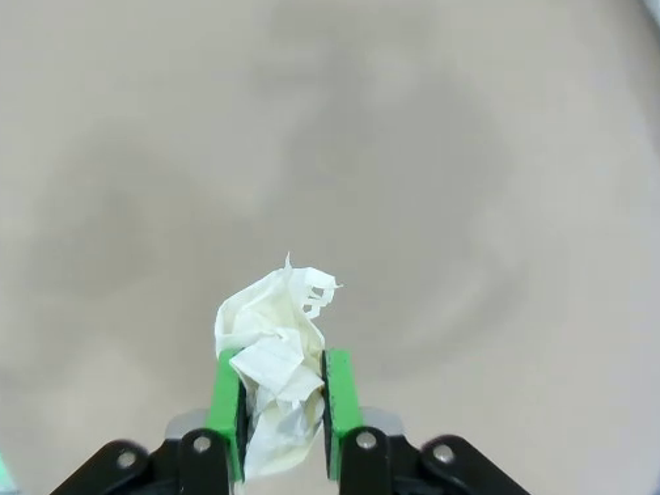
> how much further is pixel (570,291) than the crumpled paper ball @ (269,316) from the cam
13.8 centimetres more distance.
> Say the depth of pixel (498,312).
Its depth is about 27.7 centimetres.
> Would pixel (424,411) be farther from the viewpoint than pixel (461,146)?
Yes.
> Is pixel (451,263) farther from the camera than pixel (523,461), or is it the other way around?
Pixel (523,461) is the farther one.
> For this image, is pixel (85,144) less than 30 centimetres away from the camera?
Yes.
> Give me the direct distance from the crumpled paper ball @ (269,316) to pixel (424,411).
That's roughly 20.1 centimetres.
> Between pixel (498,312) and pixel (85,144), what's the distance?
Straight line: 25.9 centimetres.
